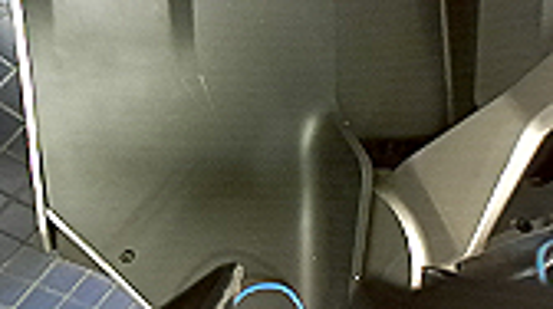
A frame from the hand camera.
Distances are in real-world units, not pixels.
The straight-line distance between point (538,47) and point (54,93) is 52.3 cm.
From the viewpoint of this photo, point (54,93) is 18.2 cm away.
Seen from the camera, point (179,100) lies at a depth of 21.0 cm.
Comparing point (538,47) and point (548,198), the smaller distance from the camera belongs to point (548,198).
